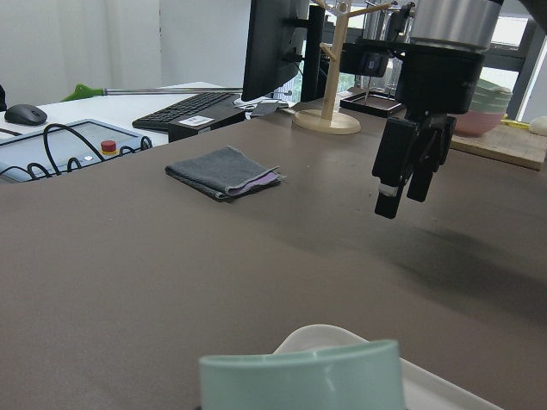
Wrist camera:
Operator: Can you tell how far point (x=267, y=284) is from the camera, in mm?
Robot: ~368 mm
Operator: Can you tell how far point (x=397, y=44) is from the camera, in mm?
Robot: ~405 mm
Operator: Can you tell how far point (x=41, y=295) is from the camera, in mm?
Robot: ~328 mm
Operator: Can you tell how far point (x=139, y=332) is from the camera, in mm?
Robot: ~303 mm
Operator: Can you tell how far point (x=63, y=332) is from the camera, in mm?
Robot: ~296 mm
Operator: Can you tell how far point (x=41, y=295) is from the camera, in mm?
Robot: ~329 mm
